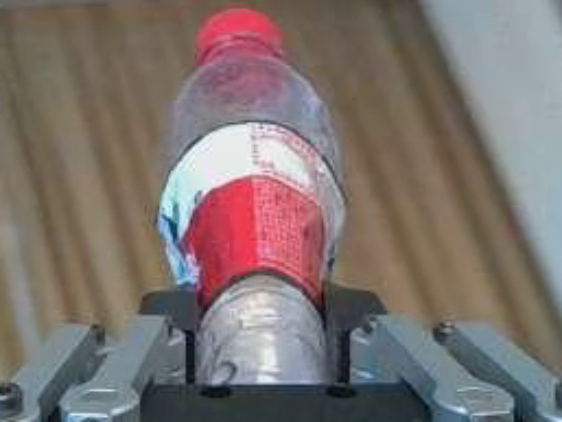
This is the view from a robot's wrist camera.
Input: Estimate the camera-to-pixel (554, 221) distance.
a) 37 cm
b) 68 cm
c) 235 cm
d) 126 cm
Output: c
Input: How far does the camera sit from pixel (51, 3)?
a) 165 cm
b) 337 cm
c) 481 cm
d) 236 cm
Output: d
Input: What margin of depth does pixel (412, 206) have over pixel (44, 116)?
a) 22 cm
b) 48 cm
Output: b
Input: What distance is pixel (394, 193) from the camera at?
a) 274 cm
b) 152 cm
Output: a
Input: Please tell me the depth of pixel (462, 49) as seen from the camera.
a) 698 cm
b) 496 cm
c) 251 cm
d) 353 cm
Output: c
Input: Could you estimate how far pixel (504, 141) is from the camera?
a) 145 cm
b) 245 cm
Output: b
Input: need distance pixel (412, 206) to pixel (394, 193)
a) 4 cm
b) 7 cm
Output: b
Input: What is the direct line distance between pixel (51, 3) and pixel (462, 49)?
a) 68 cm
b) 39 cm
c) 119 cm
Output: c
